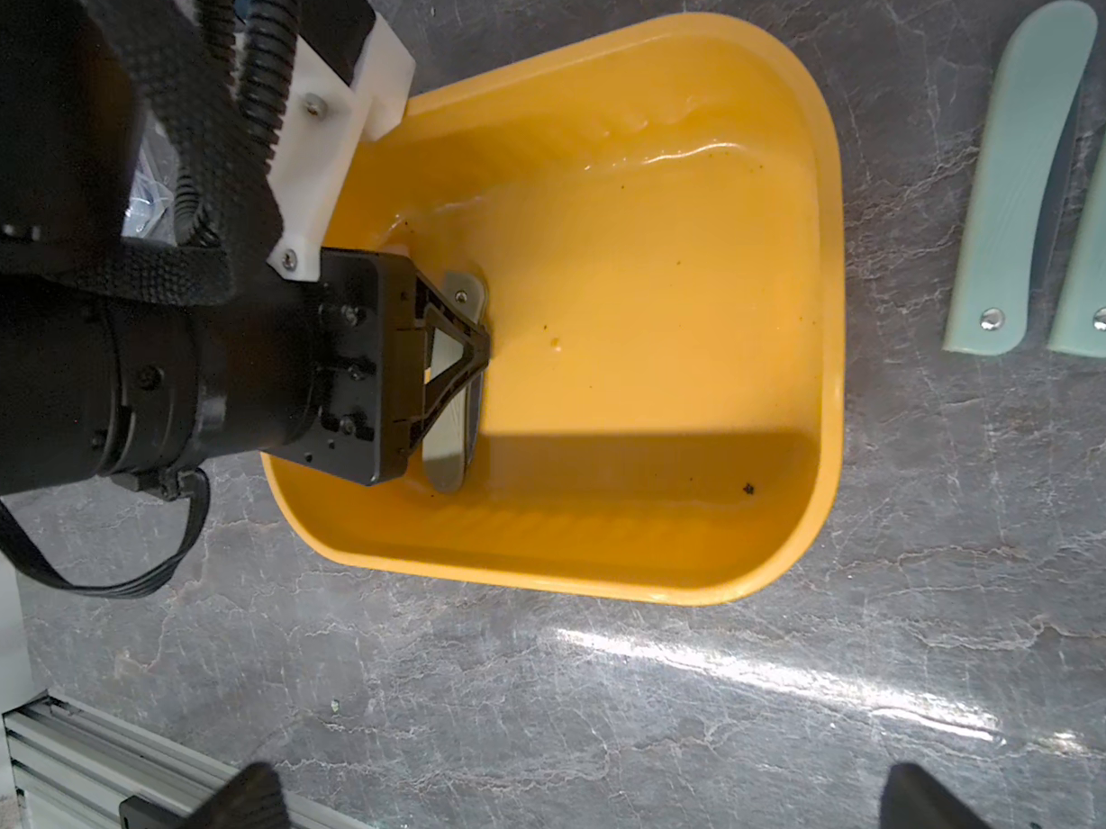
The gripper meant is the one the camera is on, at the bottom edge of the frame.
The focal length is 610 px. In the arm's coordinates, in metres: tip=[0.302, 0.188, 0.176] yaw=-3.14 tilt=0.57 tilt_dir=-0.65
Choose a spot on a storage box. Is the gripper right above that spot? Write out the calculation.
Storage box: at (728, 572)
Spot straight below the gripper: (731, 590)
Gap right in the picture ≈ -0.003 m
Gap up in the picture ≈ 0.002 m
Picture right, in the arm's axes = (cos(yaw), sin(yaw)) = (cos(-3.14), sin(-3.14)) = (-1.000, -0.002)
Picture up, in the arm's axes = (-sin(yaw), cos(yaw)) = (0.002, -1.000)
Move = gap right × picture right + gap up × picture up = -0.003 × (-1.000, -0.002) + 0.002 × (0.002, -1.000) = (0.003, -0.002) m
New position = tip + move = (0.302, 0.188) + (0.003, -0.002) = (0.305, 0.186) m
Length of the move = √(0.003² + (-0.002)²) = 0.004 m
Lined up (within 0.02 m)? 0.004 < 0.02, so yes
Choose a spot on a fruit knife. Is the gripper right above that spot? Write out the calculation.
Fruit knife: at (447, 469)
Spot straight below the gripper: (731, 590)
Gap right in the picture ≈ -0.154 m
Gap up in the picture ≈ 0.015 m
Picture right, in the arm's axes = (cos(yaw), sin(yaw)) = (cos(-3.14), sin(-3.14)) = (-1.000, -0.002)
Picture up, in the arm's axes = (-sin(yaw), cos(yaw)) = (0.002, -1.000)
Move = gap right × picture right + gap up × picture up = -0.154 × (-1.000, -0.002) + 0.015 × (0.002, -1.000) = (0.154, -0.015) m
New position = tip + move = (0.302, 0.188) + (0.154, -0.015) = (0.456, 0.173) m
Length of the move = √(0.154² + (-0.015)²) = 0.155 m
Lined up (within 0.02 m)? 0.155 ≥ 0.02, so no
